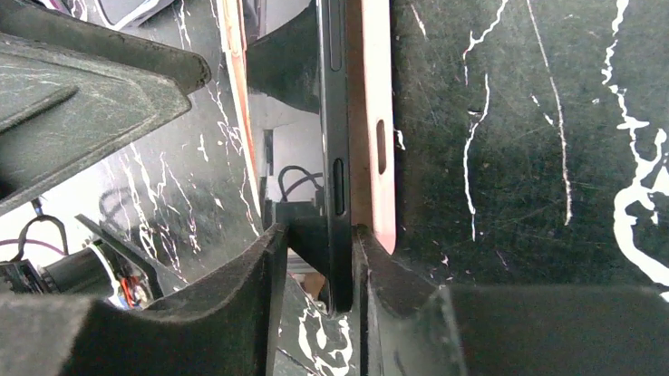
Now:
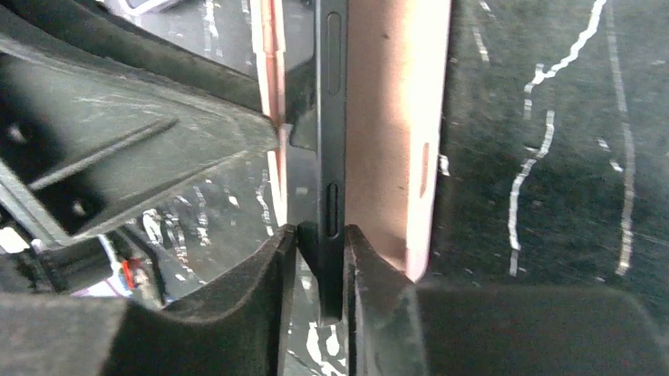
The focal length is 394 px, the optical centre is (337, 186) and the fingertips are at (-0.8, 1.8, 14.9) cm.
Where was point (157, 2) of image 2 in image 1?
[134, 15]
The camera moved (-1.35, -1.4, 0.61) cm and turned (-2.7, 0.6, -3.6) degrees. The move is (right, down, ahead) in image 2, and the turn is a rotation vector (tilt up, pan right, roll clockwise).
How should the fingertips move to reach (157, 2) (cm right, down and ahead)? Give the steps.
Match in image 1: (134, 15)
Lens distortion: small
Corrected for the turn = (134, 15) rotated by (2.7, -0.6, 3.6) degrees = (136, -22)
Disparity in y = -22 − 2 = -24 px
Pixels from centre = -22 − 186 = -208 px
Depth = (focal length × move down − pixels from centre × move ahead) / disparity = (394 × (-1.4) − (-208) × 0.61) / (-24) = (-551.6 − (-126.88)) / (-24) = -424.72 / (-24) = 17.7 cm
Right of the camera ≈ -8.2 cm
Down from the camera ≈ -8.4 cm
From the fingertips = (right, down, depth) − fingertips = (-8.2, -8.4, 17.7) − (-0.8, 1.8, 14.9) = (-7.4, -10.2, 2.8) cm
If I closed now, would that point be between the fingertips? no
